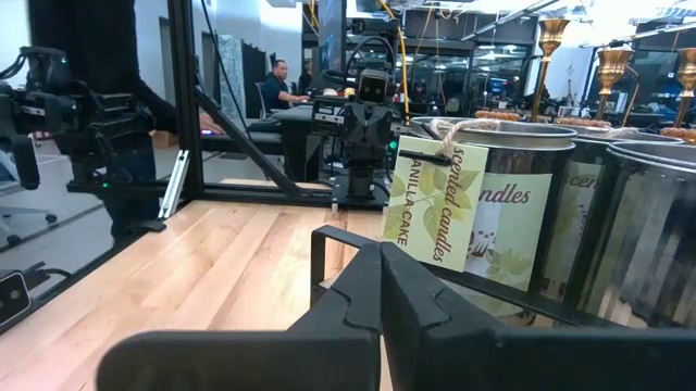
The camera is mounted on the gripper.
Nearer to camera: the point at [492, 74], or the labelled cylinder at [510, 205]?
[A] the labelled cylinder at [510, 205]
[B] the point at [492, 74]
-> [A]
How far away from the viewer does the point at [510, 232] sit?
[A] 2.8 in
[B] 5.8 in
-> [B]
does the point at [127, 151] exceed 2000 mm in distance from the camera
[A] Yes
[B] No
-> [B]
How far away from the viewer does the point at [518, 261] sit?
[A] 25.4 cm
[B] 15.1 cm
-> [B]
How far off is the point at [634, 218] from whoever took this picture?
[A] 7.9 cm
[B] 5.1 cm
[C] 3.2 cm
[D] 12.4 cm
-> [D]
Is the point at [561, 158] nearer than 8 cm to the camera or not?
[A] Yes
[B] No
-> [B]
